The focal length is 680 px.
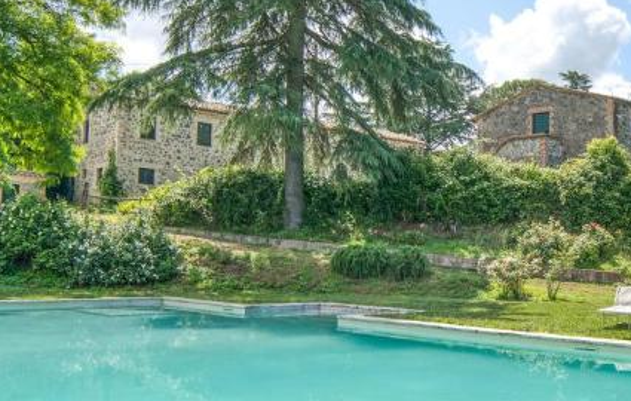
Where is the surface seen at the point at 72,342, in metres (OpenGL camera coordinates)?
(-3.71, -2.27, -11.61)

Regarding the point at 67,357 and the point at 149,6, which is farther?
the point at 149,6

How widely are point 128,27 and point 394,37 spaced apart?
766 cm

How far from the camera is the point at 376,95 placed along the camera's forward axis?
64.0 feet

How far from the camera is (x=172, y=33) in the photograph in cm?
2072

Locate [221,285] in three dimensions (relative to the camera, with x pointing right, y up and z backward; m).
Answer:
(-2.10, -2.06, -16.94)

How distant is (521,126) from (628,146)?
17.1ft

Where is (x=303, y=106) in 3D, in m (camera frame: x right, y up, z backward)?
(-0.19, 2.64, -20.05)

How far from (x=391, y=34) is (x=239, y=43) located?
4.35 metres

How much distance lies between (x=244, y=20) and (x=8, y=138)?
7637 mm

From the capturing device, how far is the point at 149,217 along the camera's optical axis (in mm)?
18869

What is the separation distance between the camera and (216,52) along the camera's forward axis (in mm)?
20401

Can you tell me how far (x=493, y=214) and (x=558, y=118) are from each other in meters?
11.3

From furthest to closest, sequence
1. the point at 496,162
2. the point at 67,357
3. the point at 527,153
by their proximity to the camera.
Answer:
the point at 527,153 → the point at 496,162 → the point at 67,357

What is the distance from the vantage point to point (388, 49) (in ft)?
64.9

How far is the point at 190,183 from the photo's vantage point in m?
23.2

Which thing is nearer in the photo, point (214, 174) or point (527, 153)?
point (214, 174)

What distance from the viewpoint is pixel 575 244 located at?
57.3 feet

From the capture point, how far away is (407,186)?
22353 millimetres

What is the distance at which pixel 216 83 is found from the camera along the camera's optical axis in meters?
19.8

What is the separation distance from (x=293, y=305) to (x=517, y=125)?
71.3 ft

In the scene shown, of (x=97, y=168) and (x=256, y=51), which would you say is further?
(x=97, y=168)

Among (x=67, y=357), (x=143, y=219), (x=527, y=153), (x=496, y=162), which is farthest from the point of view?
(x=527, y=153)
